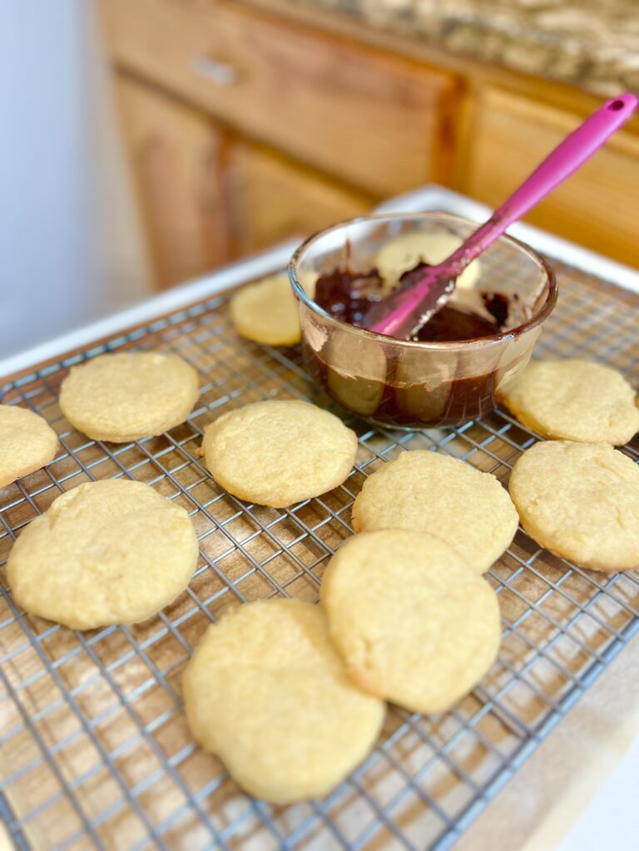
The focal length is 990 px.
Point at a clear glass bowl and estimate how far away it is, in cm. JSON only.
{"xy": [409, 363], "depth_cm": 42.6}
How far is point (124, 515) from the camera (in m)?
0.405
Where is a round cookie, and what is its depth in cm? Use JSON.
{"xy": [279, 701], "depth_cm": 34.8}
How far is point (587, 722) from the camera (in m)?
0.361
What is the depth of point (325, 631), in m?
0.370
